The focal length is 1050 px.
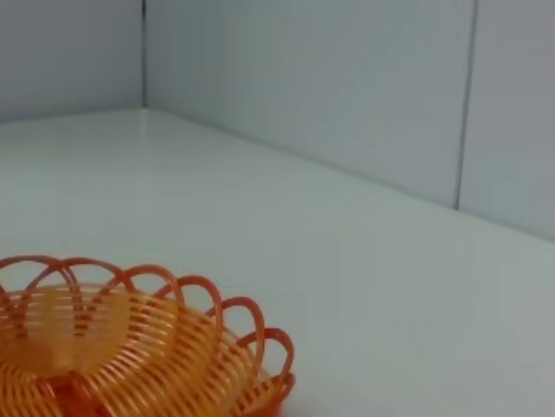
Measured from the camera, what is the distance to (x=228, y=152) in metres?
0.821

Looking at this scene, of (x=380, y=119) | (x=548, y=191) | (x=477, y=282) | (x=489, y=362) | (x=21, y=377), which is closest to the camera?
(x=21, y=377)

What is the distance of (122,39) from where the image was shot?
968 millimetres

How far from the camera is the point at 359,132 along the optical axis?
75.1 centimetres

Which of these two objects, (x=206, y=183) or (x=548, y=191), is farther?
(x=206, y=183)

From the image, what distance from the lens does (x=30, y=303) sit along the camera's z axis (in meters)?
0.434

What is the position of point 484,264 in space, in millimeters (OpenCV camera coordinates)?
(111, 31, 584)

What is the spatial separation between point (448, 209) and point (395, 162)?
58 mm

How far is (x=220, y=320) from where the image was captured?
1.322 ft

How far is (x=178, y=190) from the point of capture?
2.331ft

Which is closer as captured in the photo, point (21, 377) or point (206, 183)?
point (21, 377)

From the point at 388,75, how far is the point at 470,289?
21.8 centimetres

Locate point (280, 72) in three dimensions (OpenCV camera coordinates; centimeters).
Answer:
(0.3, -10.5, 81.6)

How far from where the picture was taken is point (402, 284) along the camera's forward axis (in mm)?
549

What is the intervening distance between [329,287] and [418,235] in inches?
4.25

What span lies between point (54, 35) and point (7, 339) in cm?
55.6

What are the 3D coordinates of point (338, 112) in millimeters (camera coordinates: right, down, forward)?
(44, -70, 768)

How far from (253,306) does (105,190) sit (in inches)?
13.30

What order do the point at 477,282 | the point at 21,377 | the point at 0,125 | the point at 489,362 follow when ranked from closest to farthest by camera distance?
the point at 21,377 → the point at 489,362 → the point at 477,282 → the point at 0,125

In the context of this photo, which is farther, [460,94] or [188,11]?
[188,11]

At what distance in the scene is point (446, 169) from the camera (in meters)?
0.688

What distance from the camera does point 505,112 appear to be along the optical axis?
64.1 centimetres

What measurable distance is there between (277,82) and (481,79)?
20.9 centimetres
